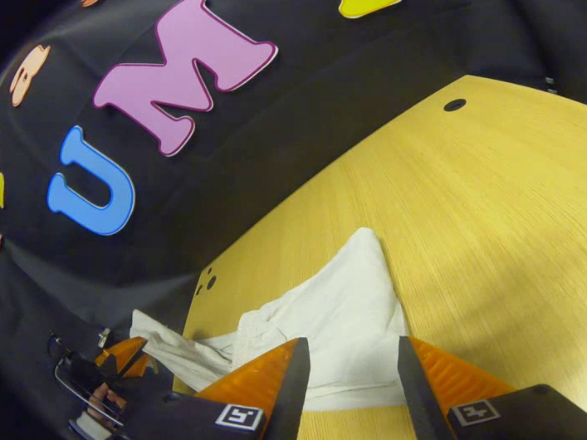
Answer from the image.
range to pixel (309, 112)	58.0 centimeters.
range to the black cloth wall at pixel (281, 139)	62.3 centimeters.
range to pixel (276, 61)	47.7 centimeters.
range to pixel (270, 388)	9.3 centimeters.
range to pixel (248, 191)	73.1 centimeters.
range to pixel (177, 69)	44.2 centimeters.
